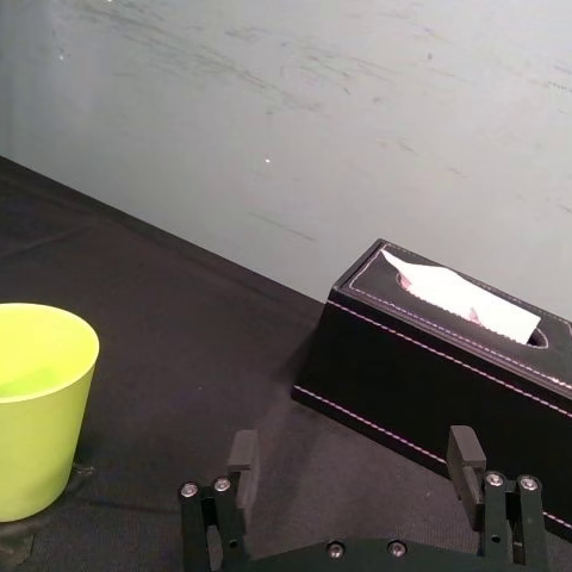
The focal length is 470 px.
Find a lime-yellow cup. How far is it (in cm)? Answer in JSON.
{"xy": [13, 406], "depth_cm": 16.7}
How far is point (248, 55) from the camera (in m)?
0.669
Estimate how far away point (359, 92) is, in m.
0.636
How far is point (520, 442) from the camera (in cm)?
28.8
